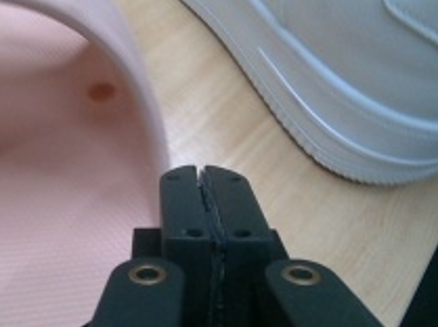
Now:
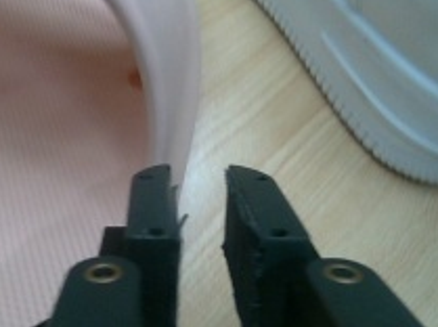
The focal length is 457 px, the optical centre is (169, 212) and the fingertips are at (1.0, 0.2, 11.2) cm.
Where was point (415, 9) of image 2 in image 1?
[333, 24]
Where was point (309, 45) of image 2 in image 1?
[249, 59]
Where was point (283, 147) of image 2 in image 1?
[229, 157]
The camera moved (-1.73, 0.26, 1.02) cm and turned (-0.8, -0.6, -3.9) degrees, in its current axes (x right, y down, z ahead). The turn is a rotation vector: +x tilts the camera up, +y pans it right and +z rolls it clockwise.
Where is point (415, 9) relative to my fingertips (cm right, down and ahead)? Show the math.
In image 1: (333, 24)
Lens distortion: small
Corrected for the turn = (333, 24) rotated by (0.8, 0.6, 3.9) degrees = (352, 28)
Disparity in x = 352 − 415 = -63 px
Pixels from centre = 352 − 169 = 183 px
Depth = (focal length × move right − pixels from centre × move ahead) / disparity = (457 × (-1.73) − 183 × 1.02) / (-63) = (-790.61 − 186.66) / (-63) = -977.27 / (-63) = 15.5 cm
Right of the camera = (x − centre x) × depth / focal length = (415 − 169) × 15.5 / 457 = 8.3 cm
Down from the camera = (y − centre y) × depth / focal length = (9 − 212) × 15.5 / 457 = -6.9 cm
From the fingertips = (right, down, depth) − fingertips = (8.3, -6.9, 15.5) − (1.0, 0.2, 11.2) = (7.3, -7.1, 4.3) cm
Between the fingers? no
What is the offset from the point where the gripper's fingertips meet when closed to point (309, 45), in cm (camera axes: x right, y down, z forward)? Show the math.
In image 1: (249, 59)
Lens distortion: small
Corrected for the turn = (249, 59) rotated by (0.8, 0.6, 3.9) degrees = (265, 58)
Disparity in x = 265 − 309 = -44 px
Pixels from centre = 265 − 169 = 96 px
Depth = (focal length × move right − pixels from centre × move ahead) / disparity = (457 × (-1.73) − 96 × 1.02) / (-44) = (-790.61 − 97.92) / (-44) = -888.53 / (-44) = 20.2 cm
Right of the camera = (x − centre x) × depth / focal length = (309 − 169) × 20.2 / 457 = 6.2 cm
Down from the camera = (y − centre y) × depth / focal length = (45 − 212) × 20.2 / 457 = -7.4 cm
From the fingertips = (right, down, depth) − fingertips = (6.2, -7.4, 20.2) − (1.0, 0.2, 11.2) = (5.2, -7.6, 9.0) cm
Between the fingers? no
